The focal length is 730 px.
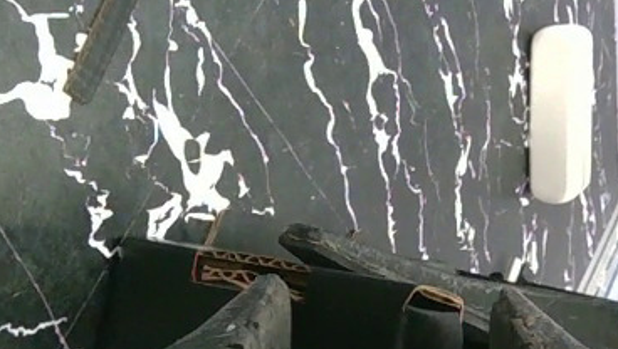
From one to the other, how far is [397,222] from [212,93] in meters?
0.119

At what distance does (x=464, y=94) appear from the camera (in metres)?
0.346

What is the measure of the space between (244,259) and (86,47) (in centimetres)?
5.9

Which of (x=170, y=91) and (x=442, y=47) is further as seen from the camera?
(x=442, y=47)

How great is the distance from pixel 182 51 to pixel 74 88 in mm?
35

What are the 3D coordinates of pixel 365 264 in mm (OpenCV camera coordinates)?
(14, 21, 168)

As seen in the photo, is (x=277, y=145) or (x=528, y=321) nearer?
(x=528, y=321)

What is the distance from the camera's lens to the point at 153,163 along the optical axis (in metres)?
0.189

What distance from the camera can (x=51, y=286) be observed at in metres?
0.167

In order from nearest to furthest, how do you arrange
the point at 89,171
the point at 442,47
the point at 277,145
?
the point at 89,171 → the point at 277,145 → the point at 442,47

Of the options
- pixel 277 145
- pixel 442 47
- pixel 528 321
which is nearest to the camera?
pixel 528 321

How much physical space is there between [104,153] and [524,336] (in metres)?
0.111

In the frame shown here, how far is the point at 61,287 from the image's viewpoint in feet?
0.555

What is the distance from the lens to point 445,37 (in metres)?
0.325

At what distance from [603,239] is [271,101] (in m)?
0.487

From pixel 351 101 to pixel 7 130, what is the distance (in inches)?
5.21

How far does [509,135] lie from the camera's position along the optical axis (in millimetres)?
401

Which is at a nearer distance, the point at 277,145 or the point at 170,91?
the point at 170,91

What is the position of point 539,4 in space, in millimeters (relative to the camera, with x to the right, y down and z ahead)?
(141, -103, 431)

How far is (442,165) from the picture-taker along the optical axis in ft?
1.088

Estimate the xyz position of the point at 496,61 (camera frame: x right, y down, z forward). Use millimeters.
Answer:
(99, -60, 377)

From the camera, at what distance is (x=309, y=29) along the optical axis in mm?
240

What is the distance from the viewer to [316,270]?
0.153 m
